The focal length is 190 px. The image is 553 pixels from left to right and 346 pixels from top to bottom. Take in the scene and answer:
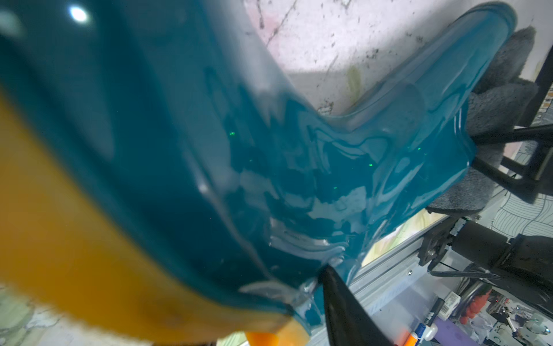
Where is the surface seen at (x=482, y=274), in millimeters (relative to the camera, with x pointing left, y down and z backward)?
(-359, 171, -332)

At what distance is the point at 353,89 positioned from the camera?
143 millimetres

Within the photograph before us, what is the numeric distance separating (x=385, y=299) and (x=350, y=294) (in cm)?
34.5

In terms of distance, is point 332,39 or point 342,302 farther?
point 332,39

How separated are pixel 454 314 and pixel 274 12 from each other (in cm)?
90.7

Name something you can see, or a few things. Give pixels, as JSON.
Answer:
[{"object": "boot", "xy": [270, 150]}]

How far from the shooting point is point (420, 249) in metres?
0.34

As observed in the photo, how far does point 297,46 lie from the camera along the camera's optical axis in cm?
11.3

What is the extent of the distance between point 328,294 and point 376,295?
1.002ft

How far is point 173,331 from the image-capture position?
98mm

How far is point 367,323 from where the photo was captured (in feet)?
0.21

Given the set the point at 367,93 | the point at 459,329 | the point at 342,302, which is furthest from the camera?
the point at 459,329

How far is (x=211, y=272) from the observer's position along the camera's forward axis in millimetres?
98

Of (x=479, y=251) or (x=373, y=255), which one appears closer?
(x=373, y=255)

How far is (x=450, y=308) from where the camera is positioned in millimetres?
578

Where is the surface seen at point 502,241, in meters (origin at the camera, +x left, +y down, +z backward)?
(-0.372, 0.111, -0.313)

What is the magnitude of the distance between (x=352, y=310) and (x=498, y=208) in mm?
712

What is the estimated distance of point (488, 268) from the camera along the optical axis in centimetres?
31.5
